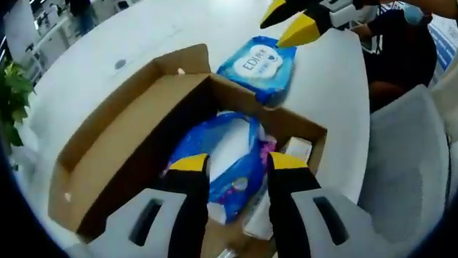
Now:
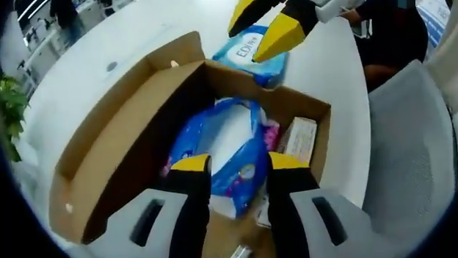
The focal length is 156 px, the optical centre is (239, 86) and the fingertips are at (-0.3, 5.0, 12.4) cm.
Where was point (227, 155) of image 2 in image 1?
[223, 167]
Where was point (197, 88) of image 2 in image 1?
[201, 99]
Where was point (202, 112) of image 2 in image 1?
[204, 122]
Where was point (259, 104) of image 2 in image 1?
[259, 120]
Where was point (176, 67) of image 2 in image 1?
[183, 75]
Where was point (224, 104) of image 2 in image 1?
[226, 118]
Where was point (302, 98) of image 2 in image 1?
[300, 121]
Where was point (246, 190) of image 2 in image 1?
[238, 199]
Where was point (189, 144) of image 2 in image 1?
[188, 153]
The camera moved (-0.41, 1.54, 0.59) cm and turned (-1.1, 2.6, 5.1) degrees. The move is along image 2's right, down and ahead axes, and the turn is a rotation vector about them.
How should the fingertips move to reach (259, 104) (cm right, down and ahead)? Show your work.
Same point in image 1: (259, 120)
Lens distortion: too large to triangulate
Depth by eye ≈ 18.3 cm
Right of the camera = (x - centre x) · depth / focal length = (259 - 239) · 18.3 / 156 = 2.3 cm
Down from the camera = (y - centre y) · depth / focal length = (104 - 86) · 18.3 / 156 = 2.1 cm
From the fingertips = (right, down, depth) - fingertips = (2.3, 2.1, 18.3) - (-0.3, 5.0, 12.4) = (2.6, -2.9, 5.9) cm
Between the fingers? no
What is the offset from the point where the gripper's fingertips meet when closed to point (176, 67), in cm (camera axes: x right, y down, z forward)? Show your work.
Same point in image 1: (183, 75)
Lens distortion: too large to triangulate
Depth by eye ≈ 22.0 cm
Right of the camera ≈ -9.5 cm
Down from the camera ≈ -2.8 cm
From the fingertips = (right, down, depth) - fingertips = (-9.5, -2.8, 22.0) - (-0.3, 5.0, 12.4) = (-9.2, -7.8, 9.6) cm
Between the fingers? no
